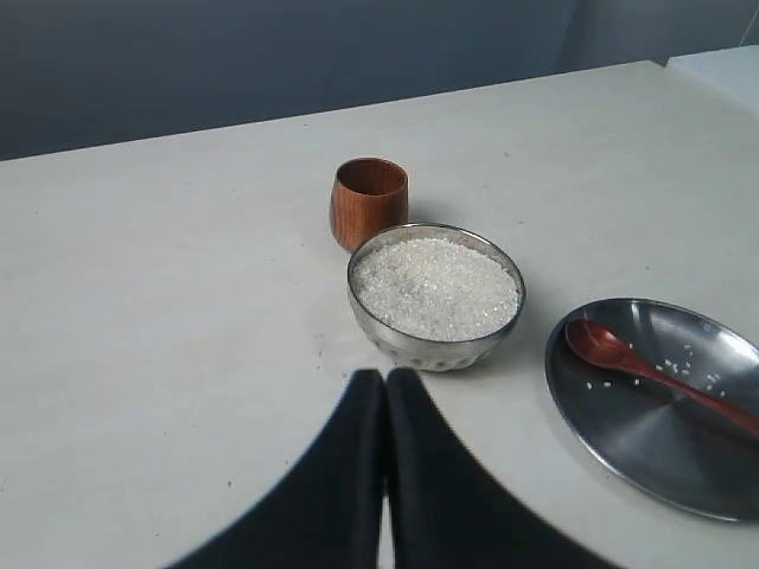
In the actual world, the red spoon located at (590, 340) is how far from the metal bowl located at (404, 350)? approximately 17.0 centimetres
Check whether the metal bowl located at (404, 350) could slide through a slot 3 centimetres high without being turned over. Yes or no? no
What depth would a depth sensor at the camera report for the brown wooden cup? approximately 51.2 centimetres
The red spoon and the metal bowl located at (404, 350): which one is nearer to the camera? the metal bowl
